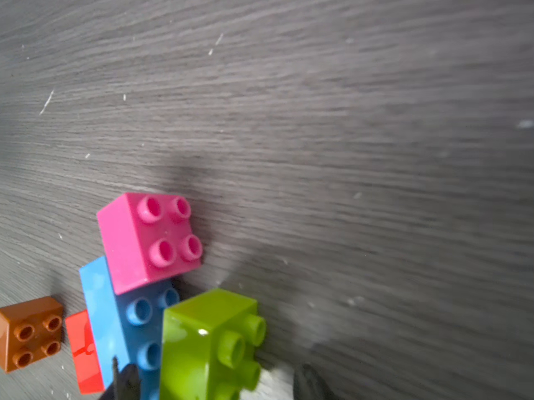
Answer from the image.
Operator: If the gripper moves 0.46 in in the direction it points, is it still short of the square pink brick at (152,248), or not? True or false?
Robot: true
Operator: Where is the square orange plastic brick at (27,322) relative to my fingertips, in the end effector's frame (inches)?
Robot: left: 5.0 in, then down: 1.8 in, then forward: 2.6 in
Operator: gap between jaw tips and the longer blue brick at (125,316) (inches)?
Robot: 1.7 in
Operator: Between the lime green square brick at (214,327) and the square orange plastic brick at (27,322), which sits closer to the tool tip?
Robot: the lime green square brick
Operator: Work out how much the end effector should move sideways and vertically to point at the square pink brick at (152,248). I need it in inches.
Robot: left: 1.1 in, then up: 1.3 in
